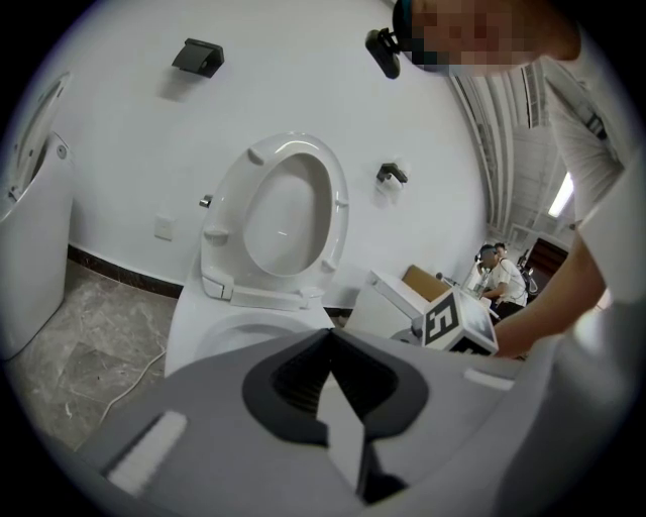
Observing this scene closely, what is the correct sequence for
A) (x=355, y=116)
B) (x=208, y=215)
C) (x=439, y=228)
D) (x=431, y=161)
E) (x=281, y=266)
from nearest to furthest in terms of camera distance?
(x=208, y=215) < (x=281, y=266) < (x=355, y=116) < (x=431, y=161) < (x=439, y=228)

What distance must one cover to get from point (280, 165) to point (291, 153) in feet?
0.141

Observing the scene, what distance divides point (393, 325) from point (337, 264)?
1.680ft

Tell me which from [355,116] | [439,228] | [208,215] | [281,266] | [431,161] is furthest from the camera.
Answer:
[439,228]

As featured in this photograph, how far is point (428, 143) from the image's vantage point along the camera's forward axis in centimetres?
87.0

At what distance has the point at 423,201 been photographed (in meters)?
1.080

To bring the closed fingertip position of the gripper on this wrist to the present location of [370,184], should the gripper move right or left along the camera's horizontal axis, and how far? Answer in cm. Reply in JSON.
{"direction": "right", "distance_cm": 26.5}

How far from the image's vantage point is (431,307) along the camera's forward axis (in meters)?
0.172

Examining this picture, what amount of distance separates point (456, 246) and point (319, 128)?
7.651 ft

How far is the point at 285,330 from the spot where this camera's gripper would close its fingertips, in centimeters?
31.5

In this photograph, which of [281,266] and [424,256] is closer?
[281,266]

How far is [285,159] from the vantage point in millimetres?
313

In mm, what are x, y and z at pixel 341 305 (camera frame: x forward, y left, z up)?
(1136, -134, -376)

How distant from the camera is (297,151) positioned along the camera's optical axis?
0.323 meters

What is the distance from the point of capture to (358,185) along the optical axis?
2.600 ft

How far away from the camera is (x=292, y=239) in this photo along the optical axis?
1.356 ft

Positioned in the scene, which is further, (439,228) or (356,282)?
(439,228)

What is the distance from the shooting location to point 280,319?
0.356 m

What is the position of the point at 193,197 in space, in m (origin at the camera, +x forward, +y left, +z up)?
(0.484, 0.535, 0.243)

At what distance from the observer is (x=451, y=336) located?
11.0cm

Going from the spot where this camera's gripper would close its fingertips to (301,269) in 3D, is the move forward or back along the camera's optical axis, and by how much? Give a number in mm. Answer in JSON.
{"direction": "forward", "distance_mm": 276}

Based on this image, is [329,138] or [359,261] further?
[359,261]

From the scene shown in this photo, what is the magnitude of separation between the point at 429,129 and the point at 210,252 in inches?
59.99

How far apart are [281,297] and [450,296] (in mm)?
336

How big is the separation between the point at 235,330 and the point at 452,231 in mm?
2229

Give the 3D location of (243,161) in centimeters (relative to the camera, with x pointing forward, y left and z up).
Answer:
(27.2, 17.2, 20.5)

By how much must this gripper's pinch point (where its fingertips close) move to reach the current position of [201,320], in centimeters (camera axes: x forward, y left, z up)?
(11.1, 23.2, -6.3)
